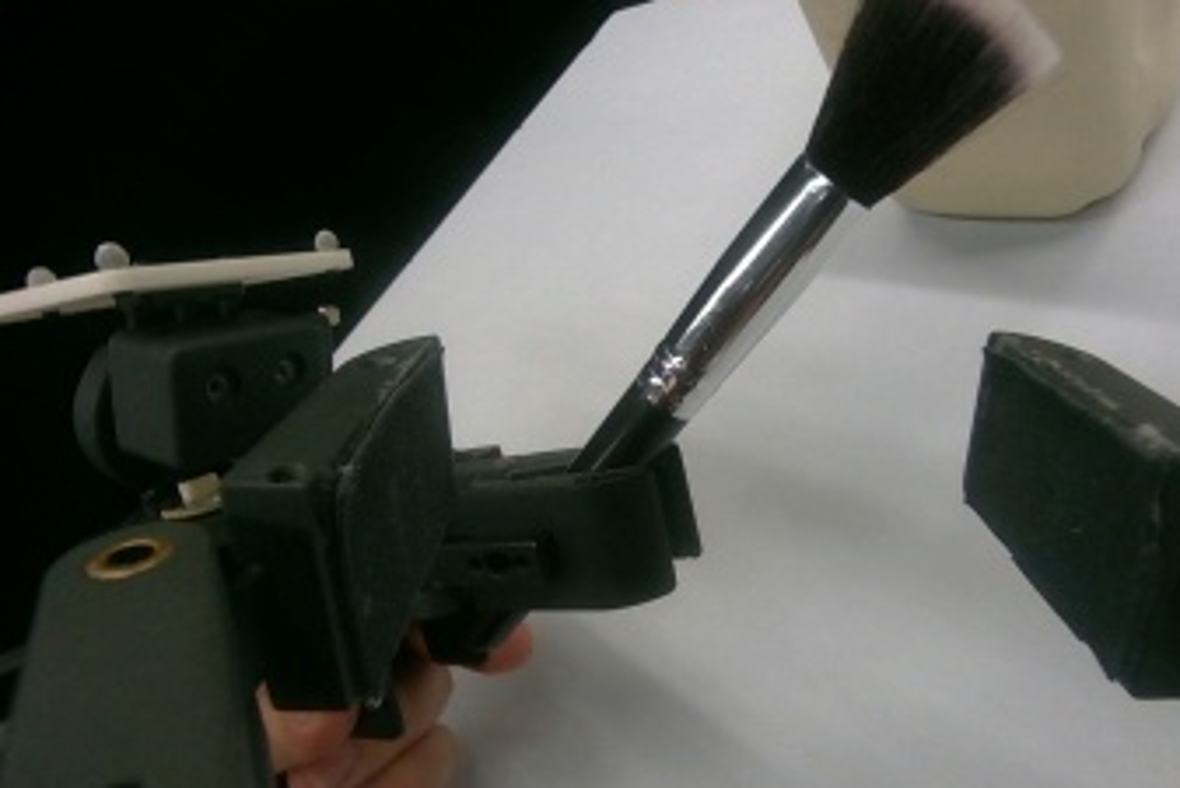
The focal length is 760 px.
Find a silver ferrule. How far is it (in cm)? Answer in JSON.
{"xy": [786, 243], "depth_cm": 11.5}
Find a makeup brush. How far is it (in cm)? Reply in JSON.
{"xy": [950, 47], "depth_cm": 9.5}
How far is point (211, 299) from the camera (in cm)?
18.1
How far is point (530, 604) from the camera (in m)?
0.139
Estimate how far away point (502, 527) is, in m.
0.137
